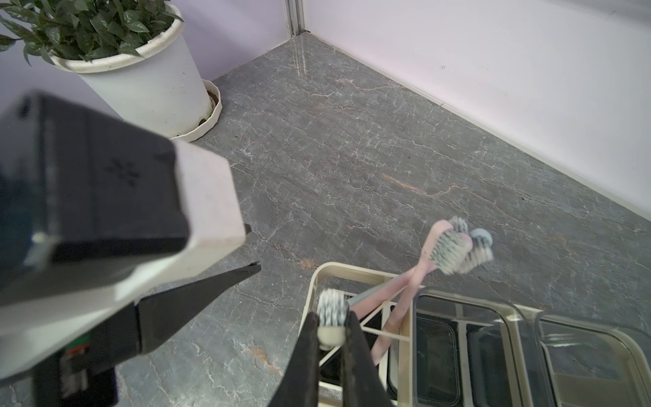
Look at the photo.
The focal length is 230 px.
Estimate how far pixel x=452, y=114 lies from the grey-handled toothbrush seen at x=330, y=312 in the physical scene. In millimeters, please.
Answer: 439 mm
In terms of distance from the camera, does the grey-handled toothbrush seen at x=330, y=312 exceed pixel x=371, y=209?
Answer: no
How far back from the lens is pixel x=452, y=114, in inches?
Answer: 16.3 in
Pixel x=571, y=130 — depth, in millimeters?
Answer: 325 mm
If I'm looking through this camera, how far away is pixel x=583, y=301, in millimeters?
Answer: 257 mm
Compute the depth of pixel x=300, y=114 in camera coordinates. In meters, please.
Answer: 0.421 m
